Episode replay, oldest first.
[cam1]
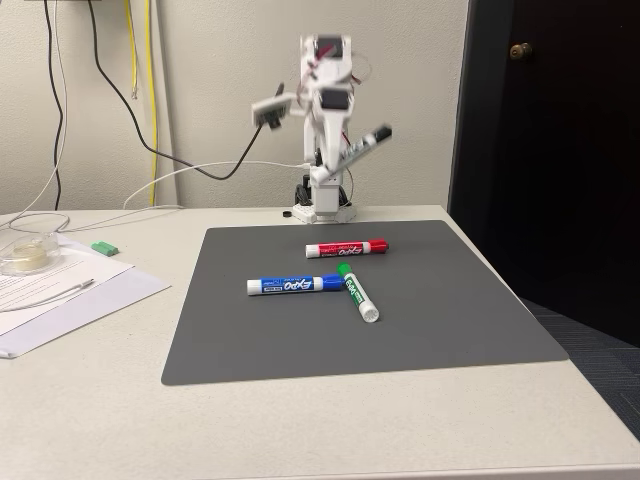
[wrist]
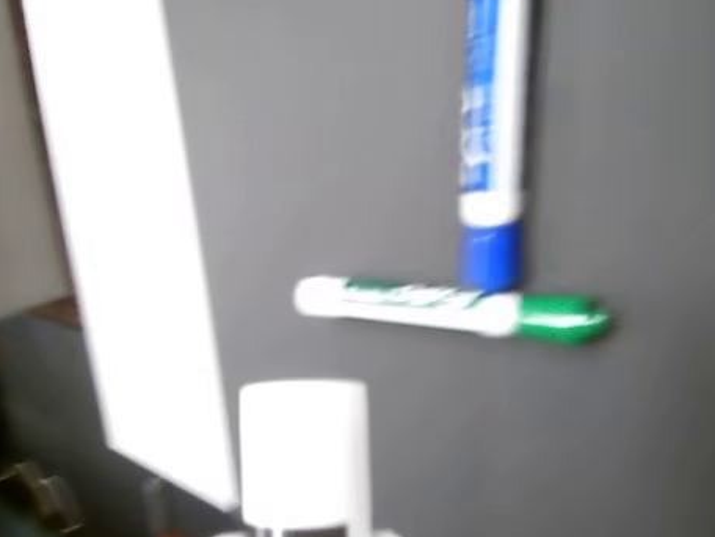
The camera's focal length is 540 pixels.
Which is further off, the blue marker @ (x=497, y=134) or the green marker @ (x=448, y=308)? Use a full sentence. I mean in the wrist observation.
Of the blue marker @ (x=497, y=134) and the green marker @ (x=448, y=308), the one sitting further away is the green marker.
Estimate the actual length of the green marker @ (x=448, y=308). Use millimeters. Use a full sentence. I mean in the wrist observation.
The estimate for the length of the green marker @ (x=448, y=308) is 152 mm.
